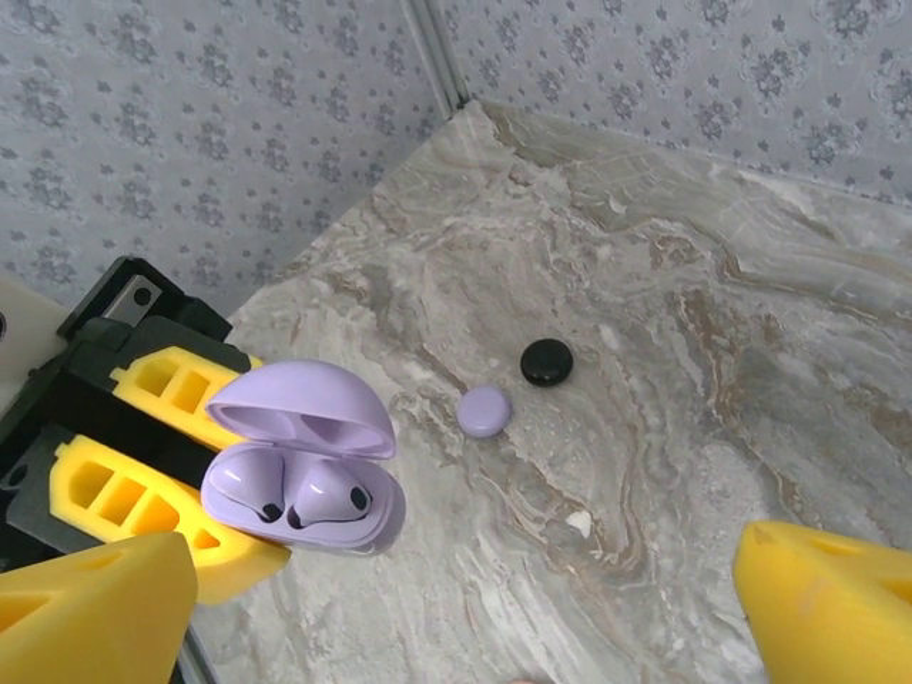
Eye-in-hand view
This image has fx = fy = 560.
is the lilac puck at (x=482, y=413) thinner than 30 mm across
No.

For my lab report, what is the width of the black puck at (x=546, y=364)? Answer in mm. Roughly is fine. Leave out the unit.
48

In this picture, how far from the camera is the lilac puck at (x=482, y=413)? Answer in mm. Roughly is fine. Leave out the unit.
506

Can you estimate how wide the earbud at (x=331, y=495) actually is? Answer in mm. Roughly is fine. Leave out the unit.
15

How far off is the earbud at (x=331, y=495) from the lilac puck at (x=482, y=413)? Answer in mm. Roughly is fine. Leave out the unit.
389

